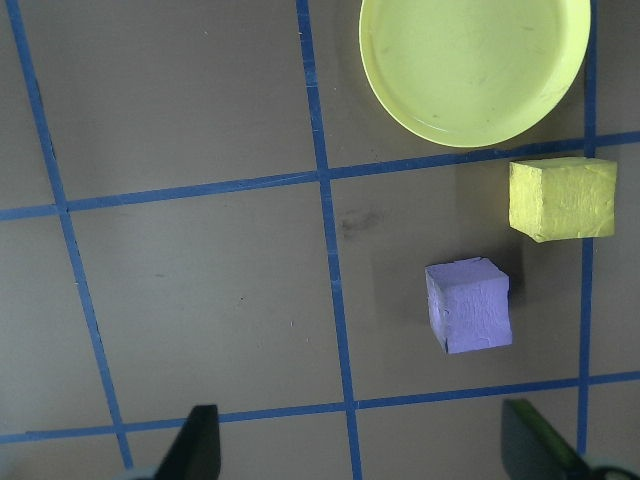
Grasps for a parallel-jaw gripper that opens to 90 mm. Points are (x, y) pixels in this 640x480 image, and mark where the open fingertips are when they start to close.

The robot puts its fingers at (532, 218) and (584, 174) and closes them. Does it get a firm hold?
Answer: No

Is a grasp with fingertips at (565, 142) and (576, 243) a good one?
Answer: Yes

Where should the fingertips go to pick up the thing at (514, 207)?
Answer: [[518, 235], [599, 156]]

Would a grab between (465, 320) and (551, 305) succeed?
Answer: No

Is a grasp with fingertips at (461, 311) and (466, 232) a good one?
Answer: No

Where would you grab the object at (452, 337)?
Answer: [[422, 308], [509, 296]]

